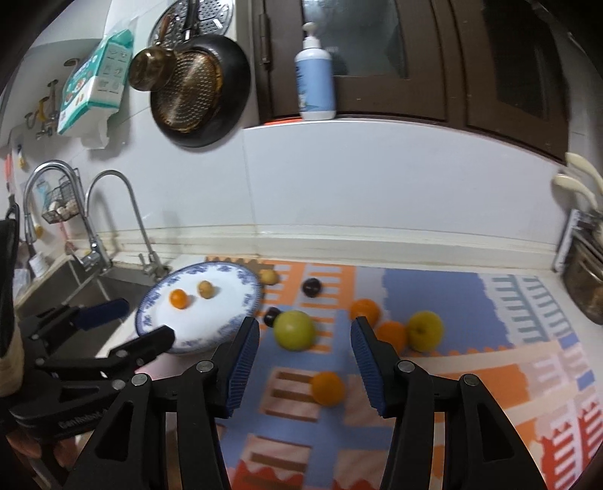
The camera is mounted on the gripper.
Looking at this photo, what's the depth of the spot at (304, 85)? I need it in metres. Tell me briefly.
The range from the camera to the spot at (304, 85) is 0.293 metres.
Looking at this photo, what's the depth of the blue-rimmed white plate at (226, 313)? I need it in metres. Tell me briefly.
The range from the camera to the blue-rimmed white plate at (226, 313) is 0.314 metres.
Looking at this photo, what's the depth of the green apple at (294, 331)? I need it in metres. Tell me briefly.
The range from the camera to the green apple at (294, 331) is 0.245 metres.
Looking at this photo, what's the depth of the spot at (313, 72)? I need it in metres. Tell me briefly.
The range from the camera to the spot at (313, 72) is 0.275 metres.
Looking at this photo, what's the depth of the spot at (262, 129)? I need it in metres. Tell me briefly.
The range from the camera to the spot at (262, 129) is 0.337 metres.
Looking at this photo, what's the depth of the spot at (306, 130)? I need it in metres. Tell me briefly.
The range from the camera to the spot at (306, 130) is 0.327 metres.
